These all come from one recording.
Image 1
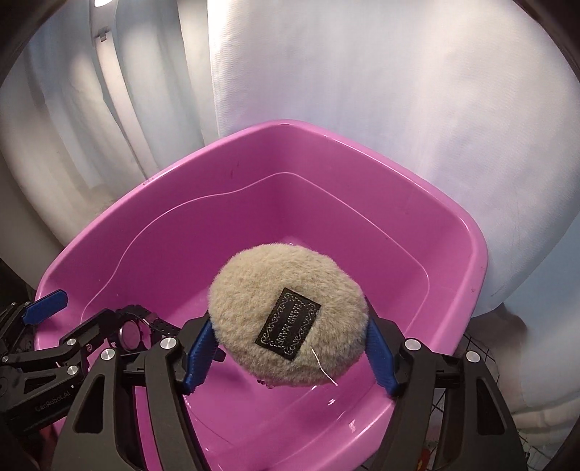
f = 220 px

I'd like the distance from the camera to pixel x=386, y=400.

roughly 2.8 in

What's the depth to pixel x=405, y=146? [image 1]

roughly 6.8 in

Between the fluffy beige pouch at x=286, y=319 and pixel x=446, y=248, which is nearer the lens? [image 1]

the fluffy beige pouch at x=286, y=319

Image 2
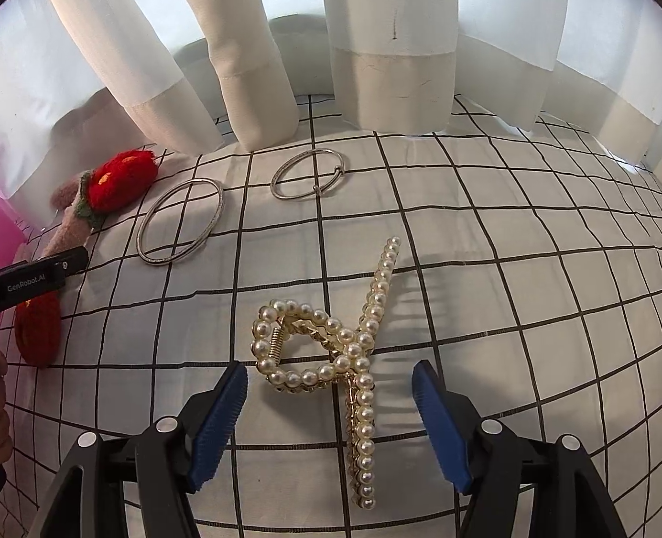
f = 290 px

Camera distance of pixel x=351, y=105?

roughly 7.8 in

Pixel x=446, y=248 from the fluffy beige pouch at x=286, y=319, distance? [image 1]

roughly 5.1 in

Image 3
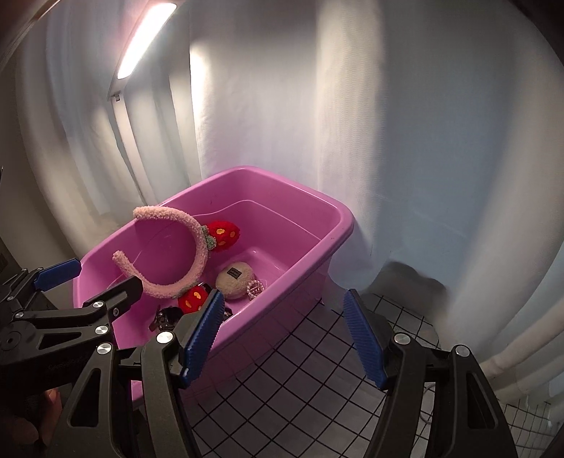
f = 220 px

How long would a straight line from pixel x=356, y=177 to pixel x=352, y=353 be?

roughly 10.3 in

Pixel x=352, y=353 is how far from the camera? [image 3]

roughly 11.7 in

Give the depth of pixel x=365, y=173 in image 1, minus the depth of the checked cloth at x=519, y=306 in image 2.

1.9 in

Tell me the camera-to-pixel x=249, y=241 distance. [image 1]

roughly 11.5 in

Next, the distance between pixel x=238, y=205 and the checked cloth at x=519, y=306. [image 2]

roughly 6.9 in

